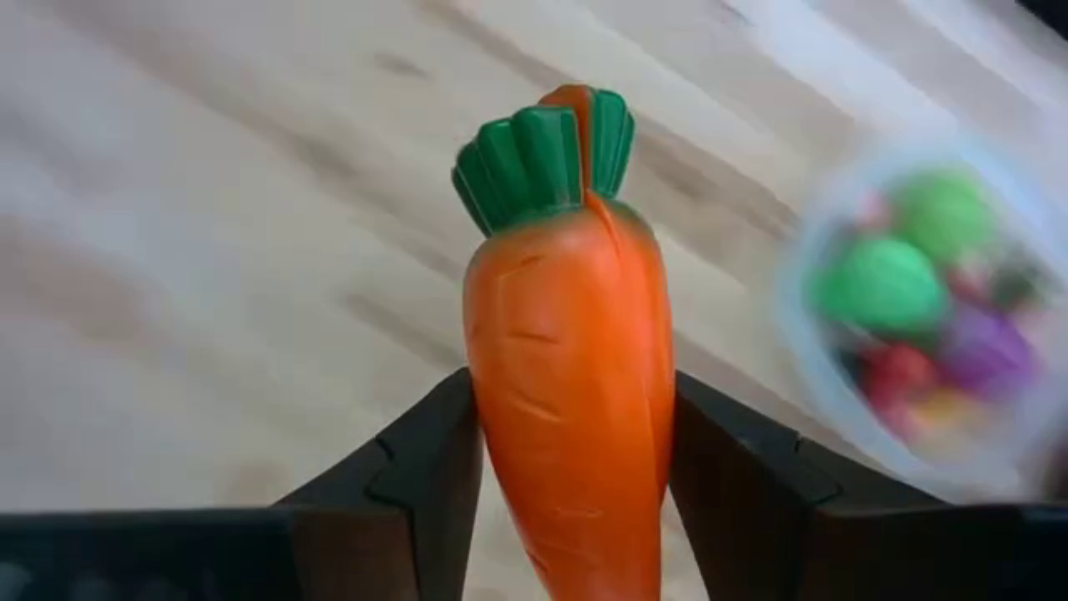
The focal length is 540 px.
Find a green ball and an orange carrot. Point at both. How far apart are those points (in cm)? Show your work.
Green ball: at (880, 289), depth ≈ 33.3 cm
Orange carrot: at (564, 292), depth ≈ 8.0 cm
Offset in the image plane ≈ 21.0 cm
Depth offset = 33.3 - 8.0 = 25.3 cm
Total distance = sqrt(offset in the image plane^2 + depth offset^2) = sqrt(21.0^2 + 25.3^2) = 32.9 cm
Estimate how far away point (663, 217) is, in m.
0.32
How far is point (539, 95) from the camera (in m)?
0.32
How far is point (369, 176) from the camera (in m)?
0.31
